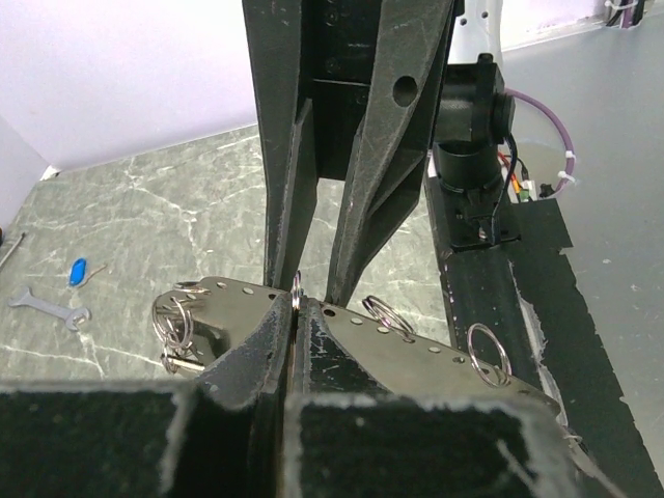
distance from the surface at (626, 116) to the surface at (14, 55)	88 cm
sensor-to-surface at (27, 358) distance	55 cm
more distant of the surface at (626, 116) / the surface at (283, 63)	the surface at (626, 116)
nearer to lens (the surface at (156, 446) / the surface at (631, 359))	the surface at (156, 446)
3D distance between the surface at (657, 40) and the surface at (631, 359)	46 cm
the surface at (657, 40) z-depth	59 cm
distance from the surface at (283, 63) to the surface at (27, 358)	58 cm
